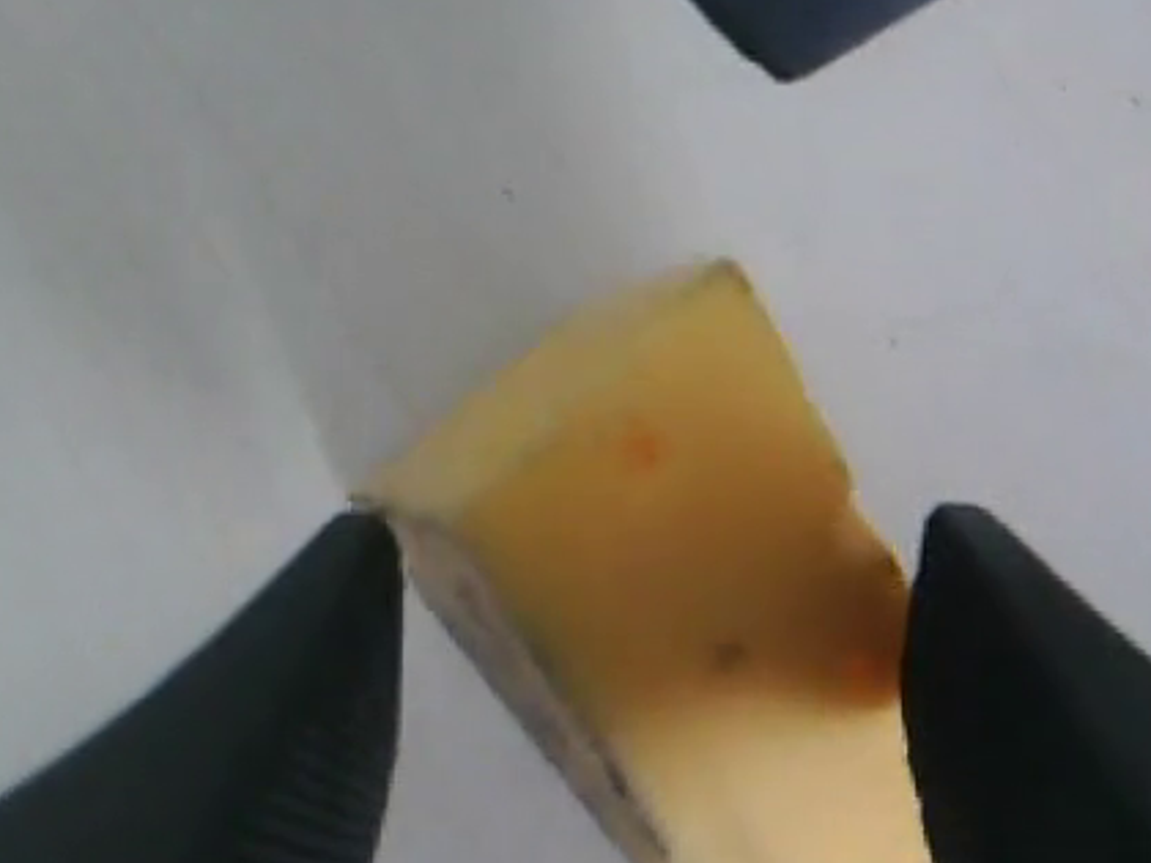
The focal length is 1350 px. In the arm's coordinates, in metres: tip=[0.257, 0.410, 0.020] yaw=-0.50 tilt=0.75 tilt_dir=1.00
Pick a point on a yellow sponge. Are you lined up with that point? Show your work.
Yellow sponge: pixel (659, 472)
Where the gripper would land if it went straight down: (661, 604)
Offset right in the picture ~ -0.002 m
Offset up in the picture ~ 0.009 m
Picture right, in the arm's axes = (cos(yaw), sin(yaw)) = (cos(-0.50), sin(-0.50)) = (0.878, -0.479)
Picture up, in the arm's axes = (-sin(yaw), cos(yaw)) = (0.479, 0.878)
Move = offset right * picture right + offset up * picture up = -0.002 * (0.878, -0.479) + 0.009 * (0.479, 0.878) = (0.003, 0.009) m
Target = tip + move = (0.257, 0.410) + (0.003, 0.009) = (0.260, 0.419) m
Length of the move = sqrt(0.003**2 + 0.009**2) = 0.009 m
Lined up (within 0.02 m)? 0.009 < 0.02, so yes
